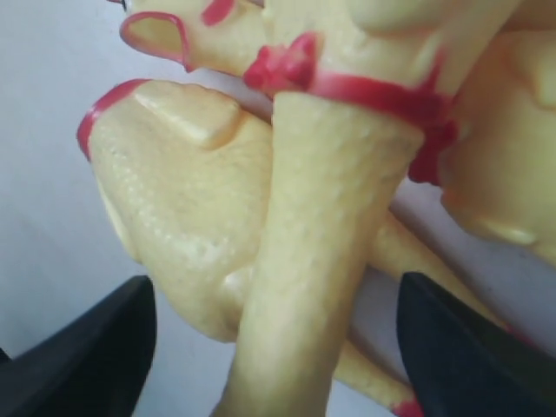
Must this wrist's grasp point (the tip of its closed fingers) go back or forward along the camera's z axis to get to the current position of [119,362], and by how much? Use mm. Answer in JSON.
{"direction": "back", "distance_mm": 26}

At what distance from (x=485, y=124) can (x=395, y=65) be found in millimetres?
44

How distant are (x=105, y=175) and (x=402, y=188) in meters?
0.13

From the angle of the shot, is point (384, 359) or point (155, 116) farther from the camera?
point (384, 359)

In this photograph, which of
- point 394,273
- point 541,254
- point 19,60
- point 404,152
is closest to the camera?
point 404,152

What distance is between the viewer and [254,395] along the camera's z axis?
10.4 cm

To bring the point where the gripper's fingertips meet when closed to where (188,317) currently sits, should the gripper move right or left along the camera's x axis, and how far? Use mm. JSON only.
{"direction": "left", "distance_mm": 31}

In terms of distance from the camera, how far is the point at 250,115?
0.589 feet

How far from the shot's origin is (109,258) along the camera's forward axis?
10.12 inches

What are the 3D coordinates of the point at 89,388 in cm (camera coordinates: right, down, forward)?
(-3.5, 3.7, 8.1)

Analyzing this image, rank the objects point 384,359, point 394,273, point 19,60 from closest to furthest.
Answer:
point 394,273
point 384,359
point 19,60

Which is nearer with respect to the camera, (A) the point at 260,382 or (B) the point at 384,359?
(A) the point at 260,382

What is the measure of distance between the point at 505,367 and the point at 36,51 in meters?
0.29

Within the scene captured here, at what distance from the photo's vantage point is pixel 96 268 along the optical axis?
0.26 meters

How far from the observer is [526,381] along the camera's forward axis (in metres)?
0.07

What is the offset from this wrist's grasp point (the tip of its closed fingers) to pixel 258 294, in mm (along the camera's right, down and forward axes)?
(-4, -5, -10)

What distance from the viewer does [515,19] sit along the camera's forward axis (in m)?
0.12

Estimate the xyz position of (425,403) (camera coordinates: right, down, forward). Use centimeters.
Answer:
(3.5, 5.1, 10.3)

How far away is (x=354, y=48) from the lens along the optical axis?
0.09m

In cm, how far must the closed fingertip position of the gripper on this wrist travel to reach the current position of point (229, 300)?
2.9

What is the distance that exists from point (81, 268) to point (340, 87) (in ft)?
0.76

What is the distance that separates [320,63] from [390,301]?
137 mm

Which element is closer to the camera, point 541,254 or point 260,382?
point 260,382

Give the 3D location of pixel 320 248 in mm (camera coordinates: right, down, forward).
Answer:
(11, 14, 104)

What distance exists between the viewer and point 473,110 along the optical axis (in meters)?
0.12

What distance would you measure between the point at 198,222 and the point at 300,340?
62 mm

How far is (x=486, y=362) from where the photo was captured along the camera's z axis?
0.07m
